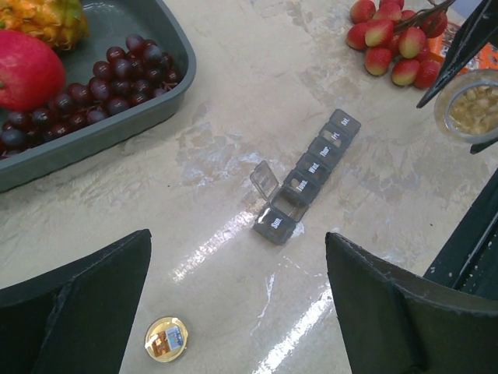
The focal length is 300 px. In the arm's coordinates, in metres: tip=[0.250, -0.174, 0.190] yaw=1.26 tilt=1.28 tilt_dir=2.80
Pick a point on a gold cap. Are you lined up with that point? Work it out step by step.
Gold cap: pixel (166, 339)
Where the gripper would land if it went straight down: (222, 287)
Error right in the image ~ -0.048 m
Error up in the image ~ -0.047 m
Image right, in the arm's axes = (cos(yaw), sin(yaw)) = (cos(1.26), sin(1.26)) = (0.306, 0.952)
Image up, in the arm's axes = (-sin(yaw), cos(yaw)) = (-0.952, 0.306)
Move = error right * image right + error up * image up = -0.048 * (0.306, 0.952) + (-0.047) * (-0.952, 0.306) = (0.030, -0.060) m
Goal = tip + move = (0.250, -0.174) + (0.030, -0.060) = (0.280, -0.234) m
Length of the move = sqrt(0.030**2 + (-0.060)**2) = 0.067 m
Lined up (within 0.02 m)? 0.067 >= 0.02, so no
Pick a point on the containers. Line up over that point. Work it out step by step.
Containers: pixel (310, 173)
Where the gripper would land if it went straight down: (222, 287)
Error right in the image ~ 0.094 m
Error up in the image ~ 0.125 m
Image right, in the arm's axes = (cos(yaw), sin(yaw)) = (cos(1.26), sin(1.26)) = (0.306, 0.952)
Image up, in the arm's axes = (-sin(yaw), cos(yaw)) = (-0.952, 0.306)
Move = error right * image right + error up * image up = 0.094 * (0.306, 0.952) + 0.125 * (-0.952, 0.306) = (-0.090, 0.128) m
Goal = tip + move = (0.250, -0.174) + (-0.090, 0.128) = (0.160, -0.046) m
Length of the move = sqrt((-0.090)**2 + 0.128**2) = 0.156 m
Already lined up (within 0.02 m)? 0.156 >= 0.02, so no
